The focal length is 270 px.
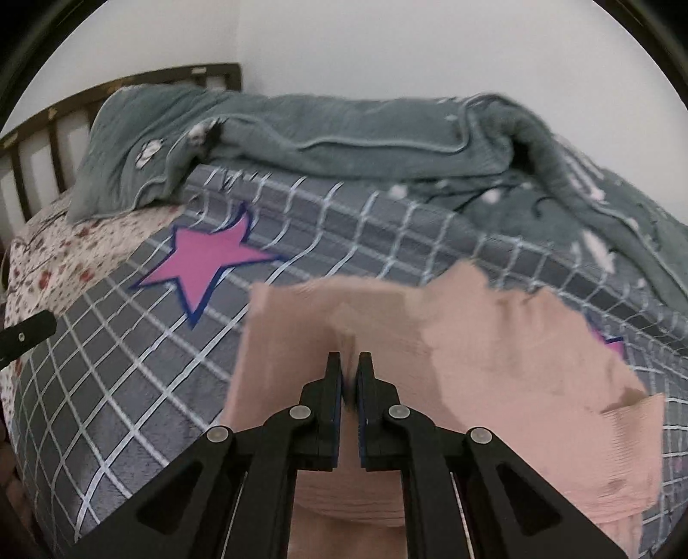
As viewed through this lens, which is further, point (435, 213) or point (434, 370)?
point (435, 213)

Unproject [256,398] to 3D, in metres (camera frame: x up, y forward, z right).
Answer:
(-0.057, 0.130, -0.050)

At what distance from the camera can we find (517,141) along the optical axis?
236 millimetres

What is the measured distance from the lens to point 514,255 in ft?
0.790

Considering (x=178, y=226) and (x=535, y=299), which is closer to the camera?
(x=535, y=299)

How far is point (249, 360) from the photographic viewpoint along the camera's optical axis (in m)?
0.146

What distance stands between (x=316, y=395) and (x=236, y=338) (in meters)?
0.125

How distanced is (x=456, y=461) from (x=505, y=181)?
31.2 centimetres

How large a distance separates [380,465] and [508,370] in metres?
0.155

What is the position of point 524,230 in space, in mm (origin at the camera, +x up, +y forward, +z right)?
(69, 238, 192)

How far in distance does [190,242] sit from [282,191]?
127mm

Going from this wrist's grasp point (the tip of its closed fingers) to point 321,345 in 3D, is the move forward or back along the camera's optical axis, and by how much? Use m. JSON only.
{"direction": "forward", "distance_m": 0.031}

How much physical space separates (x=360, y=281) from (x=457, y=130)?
242mm

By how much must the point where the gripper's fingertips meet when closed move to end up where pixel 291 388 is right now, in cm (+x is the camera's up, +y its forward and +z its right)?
(-1.6, 0.9, -3.3)

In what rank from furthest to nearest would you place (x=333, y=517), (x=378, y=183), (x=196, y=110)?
(x=196, y=110)
(x=378, y=183)
(x=333, y=517)

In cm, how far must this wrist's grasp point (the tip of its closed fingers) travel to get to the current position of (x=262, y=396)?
5.2

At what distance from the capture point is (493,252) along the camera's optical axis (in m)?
0.246

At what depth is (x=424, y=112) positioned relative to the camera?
0.302 metres

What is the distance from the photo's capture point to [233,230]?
30.2cm

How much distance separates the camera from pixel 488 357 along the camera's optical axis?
18.0 cm

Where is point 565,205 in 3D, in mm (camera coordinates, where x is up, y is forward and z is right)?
(110, 235, 269)

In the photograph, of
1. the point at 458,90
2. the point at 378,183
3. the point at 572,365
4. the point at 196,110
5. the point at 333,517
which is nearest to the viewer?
the point at 333,517

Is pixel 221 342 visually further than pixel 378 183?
No

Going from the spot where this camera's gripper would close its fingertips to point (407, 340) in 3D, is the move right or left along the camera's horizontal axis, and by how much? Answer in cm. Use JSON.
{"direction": "right", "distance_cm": 4.0}

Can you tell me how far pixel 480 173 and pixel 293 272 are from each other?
0.244 m

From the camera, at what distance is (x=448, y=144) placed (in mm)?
274

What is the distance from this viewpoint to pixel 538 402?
146 mm
